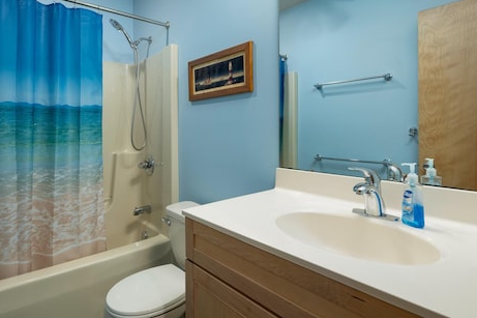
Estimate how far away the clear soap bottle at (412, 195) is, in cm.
79.4
